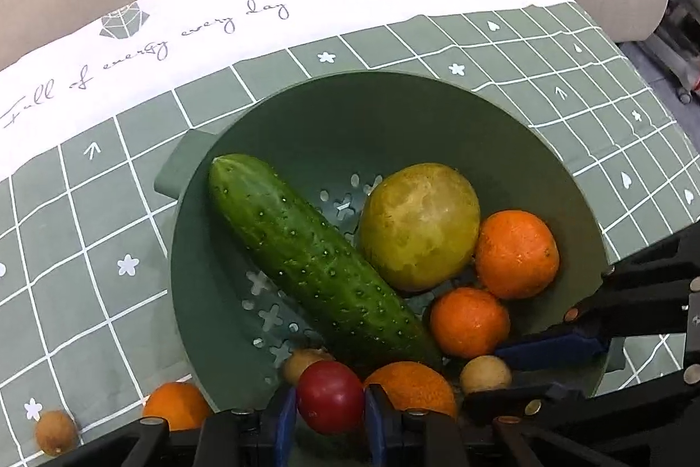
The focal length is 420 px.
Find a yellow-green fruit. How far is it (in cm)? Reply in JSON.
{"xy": [419, 226], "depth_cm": 19.1}
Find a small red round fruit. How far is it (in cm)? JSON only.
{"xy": [329, 397], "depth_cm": 15.1}
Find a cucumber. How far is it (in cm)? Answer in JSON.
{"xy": [316, 262], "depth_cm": 17.4}
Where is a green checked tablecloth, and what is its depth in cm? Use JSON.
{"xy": [24, 256], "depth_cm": 21.9}
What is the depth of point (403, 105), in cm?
20.1
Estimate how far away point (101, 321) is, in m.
0.21
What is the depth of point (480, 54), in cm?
31.3
